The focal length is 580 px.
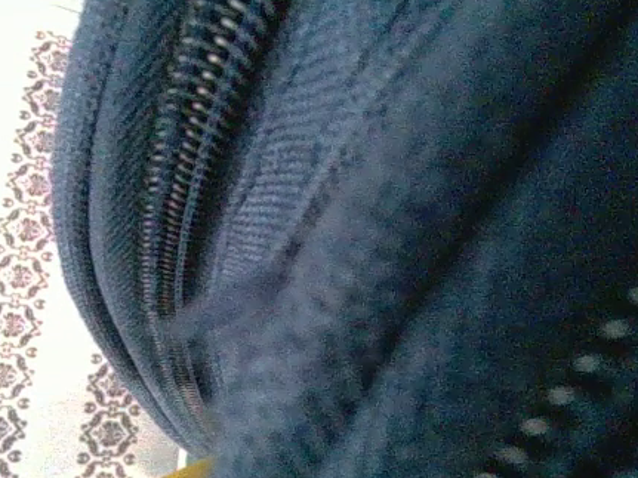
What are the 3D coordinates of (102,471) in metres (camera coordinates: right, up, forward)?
(-0.263, -0.283, 0.678)

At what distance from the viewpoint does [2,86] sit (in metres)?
0.719

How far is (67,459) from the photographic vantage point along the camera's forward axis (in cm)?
66.1

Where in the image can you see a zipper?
(200,120)

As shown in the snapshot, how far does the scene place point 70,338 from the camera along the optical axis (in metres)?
0.695

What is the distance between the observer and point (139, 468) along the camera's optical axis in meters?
0.700

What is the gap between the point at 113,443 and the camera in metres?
0.692

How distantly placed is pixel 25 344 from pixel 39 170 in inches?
8.66

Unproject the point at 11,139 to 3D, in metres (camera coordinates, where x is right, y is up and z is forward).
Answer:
(-0.390, 0.126, 0.711)

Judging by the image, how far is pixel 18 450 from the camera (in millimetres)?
637

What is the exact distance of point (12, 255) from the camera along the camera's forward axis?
26.86 inches

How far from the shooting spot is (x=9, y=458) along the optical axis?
631mm
